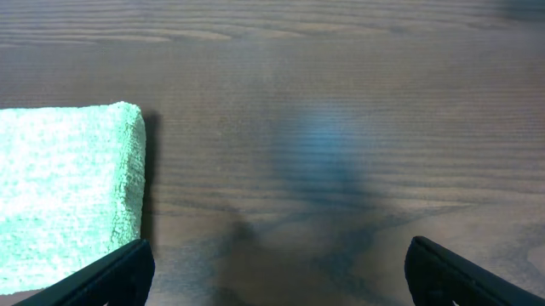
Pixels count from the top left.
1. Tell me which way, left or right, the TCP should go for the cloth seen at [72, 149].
Left
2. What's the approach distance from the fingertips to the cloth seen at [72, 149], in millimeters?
83 millimeters
